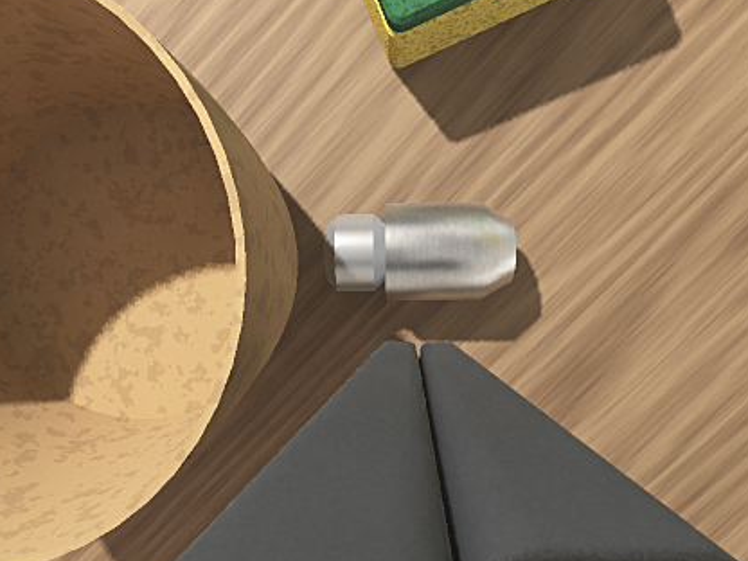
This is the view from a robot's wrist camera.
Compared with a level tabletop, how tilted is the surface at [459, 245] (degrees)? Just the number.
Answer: 6
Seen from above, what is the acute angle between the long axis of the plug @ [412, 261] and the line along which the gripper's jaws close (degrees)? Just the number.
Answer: 2
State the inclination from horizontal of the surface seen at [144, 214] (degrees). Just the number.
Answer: 0
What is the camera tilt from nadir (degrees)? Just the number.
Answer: 3
